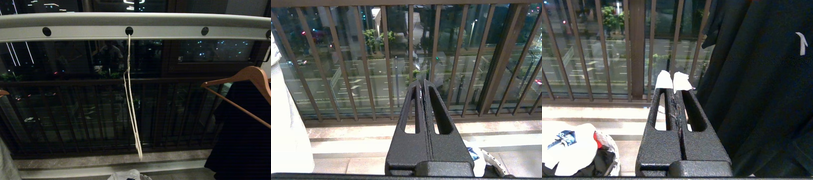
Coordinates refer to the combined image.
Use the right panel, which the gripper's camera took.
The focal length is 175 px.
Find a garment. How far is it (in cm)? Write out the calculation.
Position in the image: (572, 149)
Edges: (556, 134), (589, 163)
Size in pixels = sqrt((589 - 556)^2 + (163 - 134)^2) = 44 px
Real size ≈ 19.9 cm
Depth = focal length * real size / size in pixels = 175 * 19.9 / 44 = 79.1 cm
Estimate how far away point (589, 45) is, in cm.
91.9
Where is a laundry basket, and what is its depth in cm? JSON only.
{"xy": [613, 154], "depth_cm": 85.0}
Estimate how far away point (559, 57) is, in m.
0.950
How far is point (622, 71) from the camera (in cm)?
104.8
